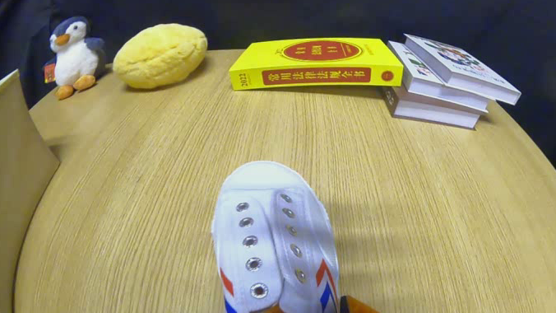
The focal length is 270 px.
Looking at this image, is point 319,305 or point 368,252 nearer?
point 319,305

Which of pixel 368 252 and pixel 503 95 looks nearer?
pixel 368 252

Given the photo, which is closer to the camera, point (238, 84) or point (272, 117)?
point (272, 117)

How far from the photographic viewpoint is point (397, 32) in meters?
0.531

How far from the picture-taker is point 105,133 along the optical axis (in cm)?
33.6

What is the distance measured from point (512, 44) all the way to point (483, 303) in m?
0.738

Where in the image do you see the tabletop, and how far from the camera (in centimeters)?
(459, 231), 21.2 centimeters

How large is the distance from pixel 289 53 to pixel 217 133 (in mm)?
211

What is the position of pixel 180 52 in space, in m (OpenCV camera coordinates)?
(-0.162, -0.196, 0.390)

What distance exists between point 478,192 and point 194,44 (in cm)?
48.8

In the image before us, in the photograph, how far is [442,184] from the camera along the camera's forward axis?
0.859ft

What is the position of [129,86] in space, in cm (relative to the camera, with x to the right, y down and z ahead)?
(-29.1, -16.4, 45.4)

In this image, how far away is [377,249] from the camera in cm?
20.2

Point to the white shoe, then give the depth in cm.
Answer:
(275,238), 13.8 cm

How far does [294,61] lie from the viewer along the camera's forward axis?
0.389 metres

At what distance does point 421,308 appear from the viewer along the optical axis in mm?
156

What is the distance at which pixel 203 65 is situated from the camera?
19.95 inches

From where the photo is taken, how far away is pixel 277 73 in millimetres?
389

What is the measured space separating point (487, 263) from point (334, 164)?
200mm
